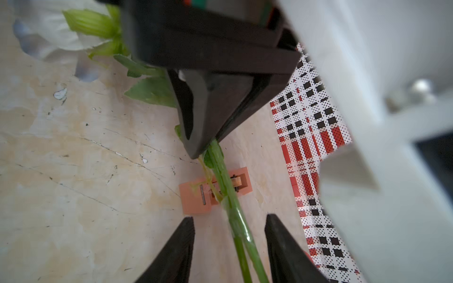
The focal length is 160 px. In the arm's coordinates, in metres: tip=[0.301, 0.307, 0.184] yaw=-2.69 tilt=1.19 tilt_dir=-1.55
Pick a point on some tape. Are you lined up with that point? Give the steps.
Tape: at (194, 198)
Going straight down, the gripper lands at: (130, 234)
Error right in the image ≈ 0.062 m
Error up in the image ≈ 0.045 m
Image right, in the arm's axes = (cos(yaw), sin(yaw)) = (cos(-2.69), sin(-2.69)) = (-0.900, -0.436)
Image up, in the arm's axes = (-sin(yaw), cos(yaw)) = (0.436, -0.900)
Move = error right × image right + error up × image up = 0.062 × (-0.900, -0.436) + 0.045 × (0.436, -0.900) = (-0.036, -0.068) m
Goal = tip + move = (0.301, 0.307) + (-0.036, -0.068) = (0.265, 0.239) m
Distance to move = √((-0.036)² + (-0.068)²) = 0.077 m
Lined up (within 0.02 m)? 0.077 ≥ 0.02, so no
